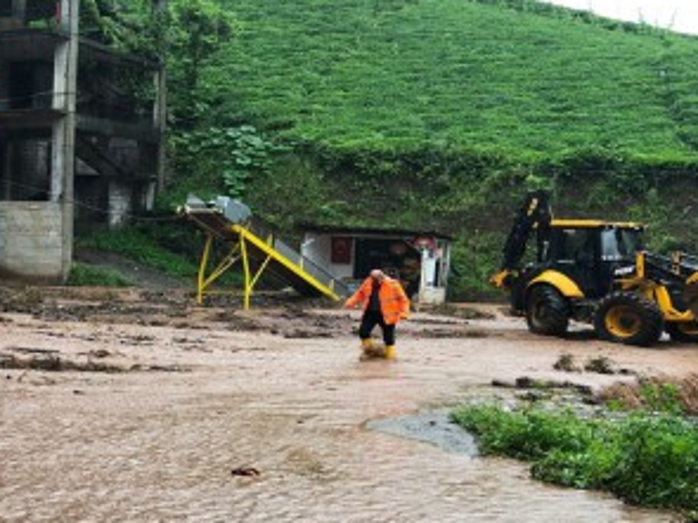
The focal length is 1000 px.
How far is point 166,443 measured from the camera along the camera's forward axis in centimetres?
868

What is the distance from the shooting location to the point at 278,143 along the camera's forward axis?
4209 cm

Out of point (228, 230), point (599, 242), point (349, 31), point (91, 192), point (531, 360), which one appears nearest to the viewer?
point (531, 360)

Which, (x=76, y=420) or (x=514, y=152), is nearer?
(x=76, y=420)

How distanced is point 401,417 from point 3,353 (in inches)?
270

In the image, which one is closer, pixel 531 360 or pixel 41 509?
pixel 41 509

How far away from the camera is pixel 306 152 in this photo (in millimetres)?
41358

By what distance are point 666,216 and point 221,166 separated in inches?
696

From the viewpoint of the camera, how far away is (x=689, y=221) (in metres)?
36.8

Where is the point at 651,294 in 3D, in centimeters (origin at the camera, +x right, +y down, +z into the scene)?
(598, 65, 1966)

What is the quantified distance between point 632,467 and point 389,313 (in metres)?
8.52

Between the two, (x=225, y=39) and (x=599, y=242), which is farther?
(x=225, y=39)

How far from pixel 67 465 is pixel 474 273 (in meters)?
28.6

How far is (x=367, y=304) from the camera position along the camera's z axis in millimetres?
16027

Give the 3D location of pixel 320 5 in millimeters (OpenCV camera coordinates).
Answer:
(-1708, -15464, 60111)

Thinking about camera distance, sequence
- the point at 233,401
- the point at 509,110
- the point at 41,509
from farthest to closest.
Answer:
the point at 509,110, the point at 233,401, the point at 41,509

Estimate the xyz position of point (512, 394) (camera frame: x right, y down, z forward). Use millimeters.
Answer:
(2026, 1638, 12427)

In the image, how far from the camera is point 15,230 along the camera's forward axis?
31.7 meters

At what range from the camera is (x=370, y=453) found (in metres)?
8.63

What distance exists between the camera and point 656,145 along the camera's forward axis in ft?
134

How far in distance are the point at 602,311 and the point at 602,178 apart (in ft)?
66.4

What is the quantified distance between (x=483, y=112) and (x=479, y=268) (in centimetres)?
1253

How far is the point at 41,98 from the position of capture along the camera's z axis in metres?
35.8
